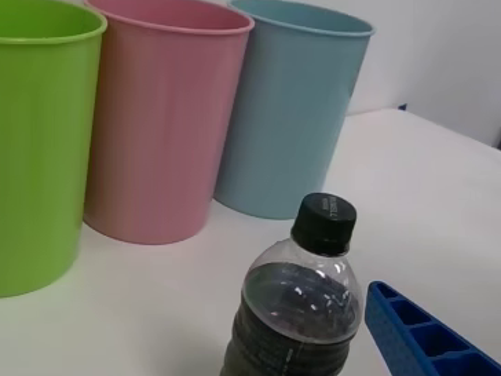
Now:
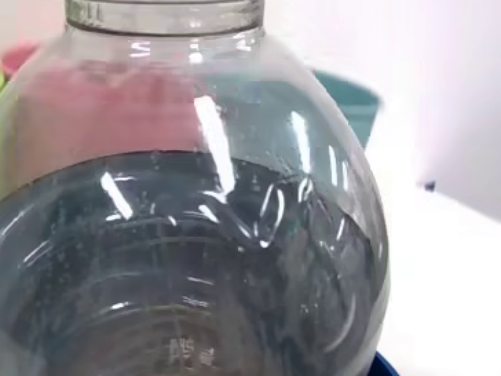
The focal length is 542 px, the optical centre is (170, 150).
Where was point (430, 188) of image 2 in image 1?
[402, 108]
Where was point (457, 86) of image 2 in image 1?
[427, 15]
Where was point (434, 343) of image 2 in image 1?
[414, 216]
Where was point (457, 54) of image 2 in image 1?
out of view
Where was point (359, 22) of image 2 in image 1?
out of view
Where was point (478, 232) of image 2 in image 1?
[444, 138]
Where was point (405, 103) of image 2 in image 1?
[384, 31]
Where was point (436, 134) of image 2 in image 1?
[409, 58]
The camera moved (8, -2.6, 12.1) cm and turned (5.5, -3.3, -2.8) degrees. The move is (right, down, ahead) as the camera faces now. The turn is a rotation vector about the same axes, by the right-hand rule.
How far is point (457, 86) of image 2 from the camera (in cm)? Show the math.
In image 1: (427, 15)
Lens distortion: small
Without the rotation = (427, 15) rotated by (-5.5, 3.3, 2.8) degrees = (466, 79)
Parallax in x = 466 − 457 = 9 px, too small to triangulate
Depth by eye ≈ 80.7 cm
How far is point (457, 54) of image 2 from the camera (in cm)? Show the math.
In image 1: out of view, so can't triangulate
Depth by eye ≈ 77.0 cm
